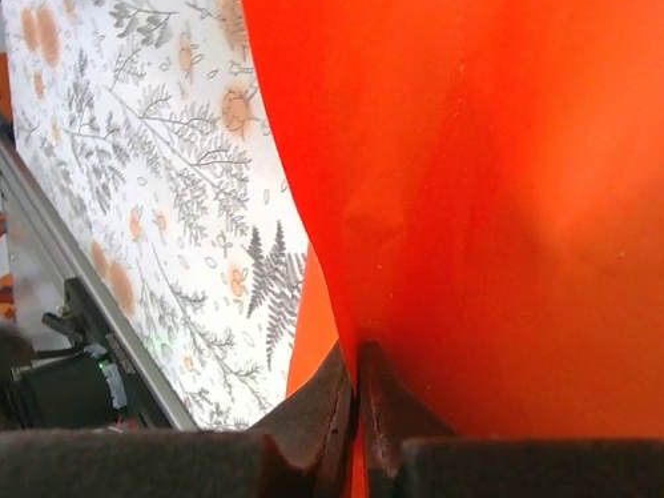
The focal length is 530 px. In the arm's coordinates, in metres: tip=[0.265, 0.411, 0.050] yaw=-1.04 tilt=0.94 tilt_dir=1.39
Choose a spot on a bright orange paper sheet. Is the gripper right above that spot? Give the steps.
Bright orange paper sheet: pixel (534, 155)
Spot straight below the gripper: (434, 318)
Gap right in the picture ~ 0.031 m
Gap up in the picture ~ 0.054 m
Picture right, in the arm's axes = (cos(yaw), sin(yaw)) = (cos(-1.04), sin(-1.04)) = (0.506, -0.862)
Picture up, in the arm's axes = (-sin(yaw), cos(yaw)) = (0.862, 0.506)
Move = gap right * picture right + gap up * picture up = 0.031 * (0.506, -0.862) + 0.054 * (0.862, 0.506) = (0.062, 0.001) m
Goal = tip + move = (0.265, 0.411) + (0.062, 0.001) = (0.327, 0.412) m
Distance to move = sqrt(0.062**2 + 0.001**2) = 0.062 m
Lined up (within 0.02 m)? 0.062 >= 0.02, so no
